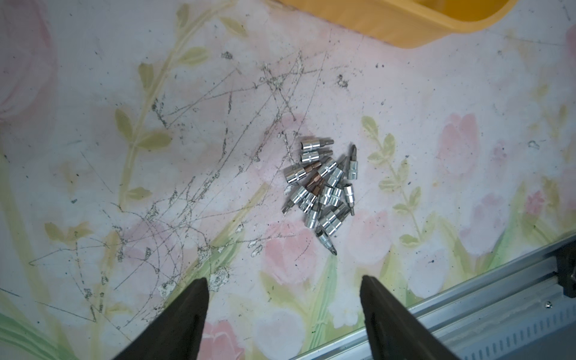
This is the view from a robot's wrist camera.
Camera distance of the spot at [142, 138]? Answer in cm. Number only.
18.3
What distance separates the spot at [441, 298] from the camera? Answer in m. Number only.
0.259
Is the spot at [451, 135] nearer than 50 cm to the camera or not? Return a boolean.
True
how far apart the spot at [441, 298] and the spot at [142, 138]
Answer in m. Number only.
0.383
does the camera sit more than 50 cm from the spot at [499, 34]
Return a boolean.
False
